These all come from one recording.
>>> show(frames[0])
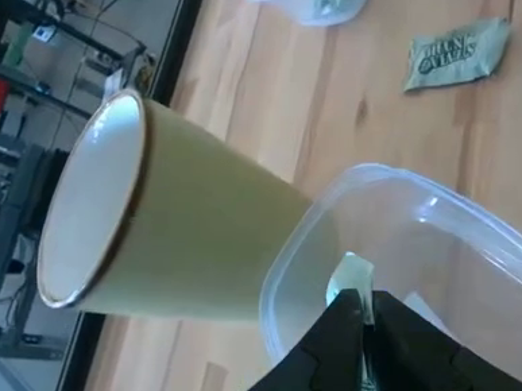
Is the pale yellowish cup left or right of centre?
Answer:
left
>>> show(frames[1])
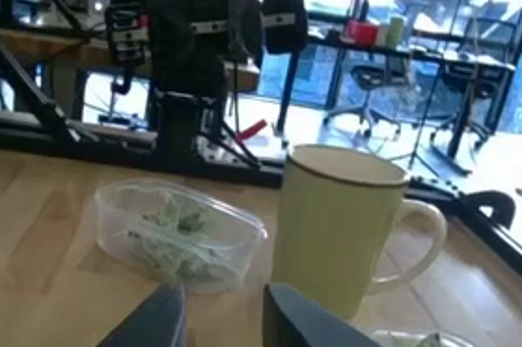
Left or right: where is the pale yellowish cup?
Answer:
right
